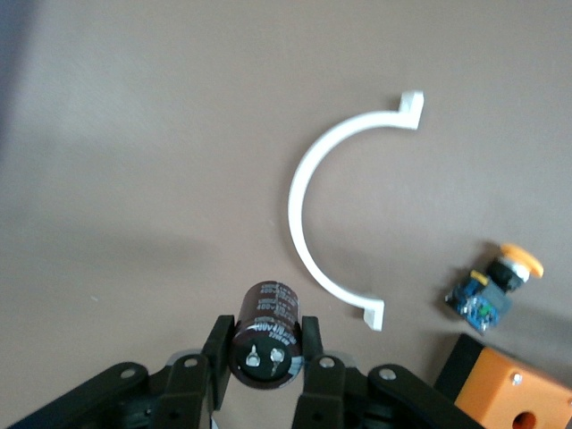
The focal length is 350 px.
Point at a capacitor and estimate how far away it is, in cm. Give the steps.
Position in the image: (265, 332)
Edges: (232, 337), (299, 332)
Size in the image = √((299 − 232)² + (337 − 332)²) = 67 px
True size ≈ 2.7 cm
Depth = focal length × true size / size in the image = 350 × 2.7 / 67 = 14.1 cm
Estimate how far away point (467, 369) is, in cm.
31.0
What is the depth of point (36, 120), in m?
0.267
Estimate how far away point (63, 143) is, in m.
0.271
